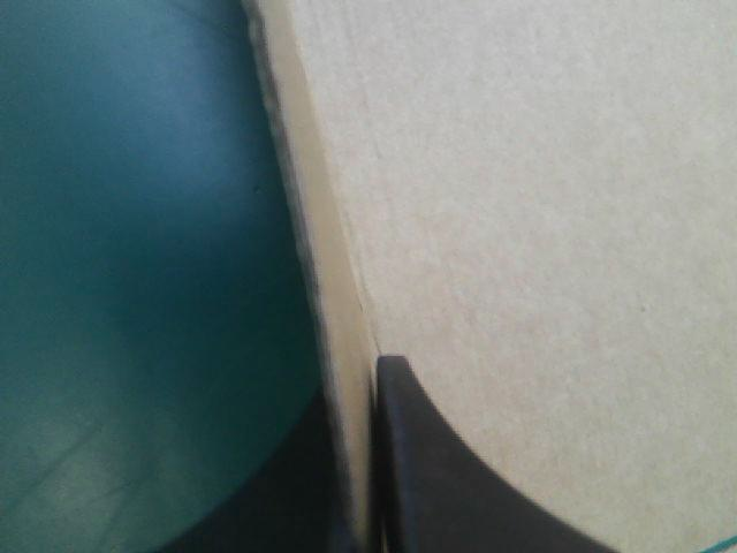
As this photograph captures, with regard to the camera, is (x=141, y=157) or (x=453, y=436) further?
(x=141, y=157)

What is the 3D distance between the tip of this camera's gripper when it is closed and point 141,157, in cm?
9.1

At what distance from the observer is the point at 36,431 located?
0.510 feet

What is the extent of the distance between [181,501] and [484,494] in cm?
12.2

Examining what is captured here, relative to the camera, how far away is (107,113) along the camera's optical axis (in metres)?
0.154

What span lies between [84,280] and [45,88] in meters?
0.052

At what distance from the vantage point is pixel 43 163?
0.152 metres

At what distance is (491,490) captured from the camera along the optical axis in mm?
70

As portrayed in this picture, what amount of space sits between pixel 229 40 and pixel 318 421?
0.113 m

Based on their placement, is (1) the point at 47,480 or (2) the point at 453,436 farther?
(1) the point at 47,480

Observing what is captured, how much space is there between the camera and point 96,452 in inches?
6.22

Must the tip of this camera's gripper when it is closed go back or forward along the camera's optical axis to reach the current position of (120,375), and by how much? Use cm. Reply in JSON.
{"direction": "forward", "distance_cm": 3.8}

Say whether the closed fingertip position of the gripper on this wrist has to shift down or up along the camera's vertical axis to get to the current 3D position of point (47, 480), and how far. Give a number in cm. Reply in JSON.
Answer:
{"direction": "down", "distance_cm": 3.2}

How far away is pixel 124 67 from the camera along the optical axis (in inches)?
6.08

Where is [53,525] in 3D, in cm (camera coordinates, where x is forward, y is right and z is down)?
(15.7, -8.5, 7.6)

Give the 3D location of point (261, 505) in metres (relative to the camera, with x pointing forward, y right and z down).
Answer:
(0.068, -0.012, 0.031)

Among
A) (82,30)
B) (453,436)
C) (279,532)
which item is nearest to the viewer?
(279,532)

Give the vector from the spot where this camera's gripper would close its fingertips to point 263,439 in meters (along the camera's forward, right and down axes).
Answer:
(0.044, -0.031, 0.024)

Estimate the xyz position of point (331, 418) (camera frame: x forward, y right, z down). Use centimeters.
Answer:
(9.0, -0.5, 2.7)

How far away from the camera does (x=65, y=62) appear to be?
0.498 feet

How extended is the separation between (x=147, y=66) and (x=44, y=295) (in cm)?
6.8

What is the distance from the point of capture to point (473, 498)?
69 mm

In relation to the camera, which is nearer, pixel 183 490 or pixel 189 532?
pixel 189 532

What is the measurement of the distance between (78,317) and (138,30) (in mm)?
79

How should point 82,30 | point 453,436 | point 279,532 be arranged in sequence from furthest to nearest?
1. point 82,30
2. point 453,436
3. point 279,532

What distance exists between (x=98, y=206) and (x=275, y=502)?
113 millimetres

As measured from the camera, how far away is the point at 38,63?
15.1 centimetres
